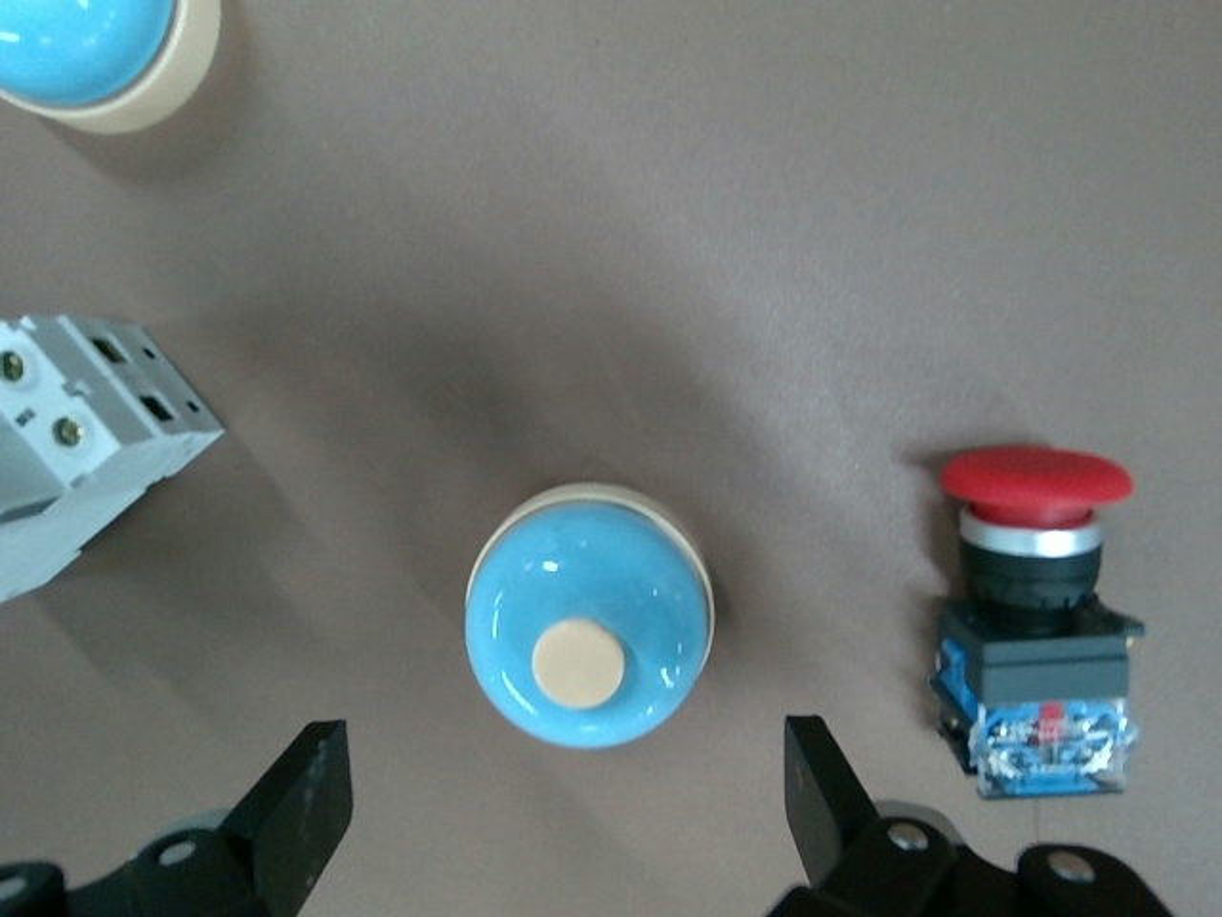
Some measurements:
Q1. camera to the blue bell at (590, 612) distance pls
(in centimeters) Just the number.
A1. 16

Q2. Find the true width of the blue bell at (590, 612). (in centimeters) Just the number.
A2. 6

